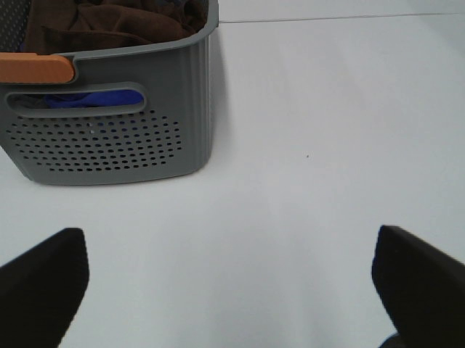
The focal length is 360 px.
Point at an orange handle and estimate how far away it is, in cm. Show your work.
Pixel: (36, 69)
Opposite edges: (37, 83), (38, 54)
Apparent span = sqrt((38 - 37)**2 + (83 - 54)**2) = 29 px
Real span ~ 2.4 cm
Distance from the camera = focal length * real span / apparent span = 360 * 2.4 / 29 = 29.8 cm
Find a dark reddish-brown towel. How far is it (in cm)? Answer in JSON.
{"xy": [123, 22], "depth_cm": 47.9}
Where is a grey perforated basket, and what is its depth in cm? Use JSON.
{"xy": [110, 137], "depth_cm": 37.1}
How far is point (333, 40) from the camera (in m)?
0.661
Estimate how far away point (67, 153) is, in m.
0.386
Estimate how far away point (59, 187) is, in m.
0.439
